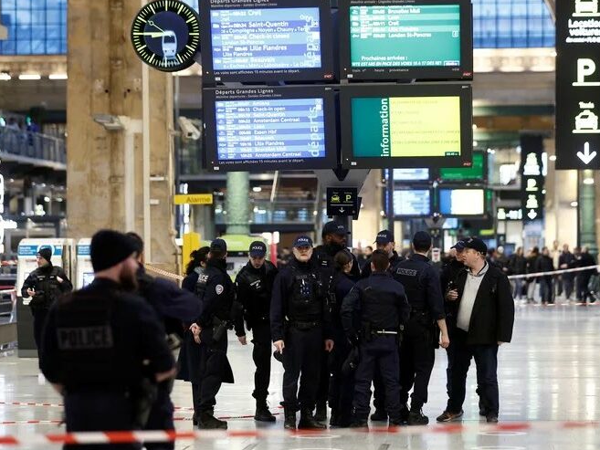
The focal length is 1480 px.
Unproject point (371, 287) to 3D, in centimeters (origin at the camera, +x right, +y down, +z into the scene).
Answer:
(62, 55, 1290)

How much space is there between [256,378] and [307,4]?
4.48 metres

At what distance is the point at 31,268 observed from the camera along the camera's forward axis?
73.1ft

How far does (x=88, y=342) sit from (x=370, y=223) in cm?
4476

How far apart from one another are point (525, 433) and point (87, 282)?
10.2 meters

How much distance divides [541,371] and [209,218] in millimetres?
50640

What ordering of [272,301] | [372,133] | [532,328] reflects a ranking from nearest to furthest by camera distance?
[272,301] < [372,133] < [532,328]

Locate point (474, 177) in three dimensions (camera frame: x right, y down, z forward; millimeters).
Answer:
(6017, -1638, 51224)

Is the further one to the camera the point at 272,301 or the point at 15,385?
the point at 15,385

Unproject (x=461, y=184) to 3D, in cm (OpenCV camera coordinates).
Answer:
(540, -134, 4962)

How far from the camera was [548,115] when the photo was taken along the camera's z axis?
5429cm

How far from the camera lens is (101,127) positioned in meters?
23.3

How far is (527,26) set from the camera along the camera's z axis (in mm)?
62010

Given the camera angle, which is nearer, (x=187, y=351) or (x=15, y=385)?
(x=187, y=351)

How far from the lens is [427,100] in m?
16.0

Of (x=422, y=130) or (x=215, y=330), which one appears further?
(x=422, y=130)

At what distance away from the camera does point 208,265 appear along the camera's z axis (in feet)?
43.5

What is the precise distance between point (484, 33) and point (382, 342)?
1974 inches

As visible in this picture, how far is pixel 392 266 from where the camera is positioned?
14.1 m

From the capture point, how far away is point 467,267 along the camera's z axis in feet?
46.3

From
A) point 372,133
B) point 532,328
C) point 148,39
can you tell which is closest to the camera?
point 372,133

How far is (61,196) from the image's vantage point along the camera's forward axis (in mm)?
70881

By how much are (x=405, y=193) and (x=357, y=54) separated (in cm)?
3266
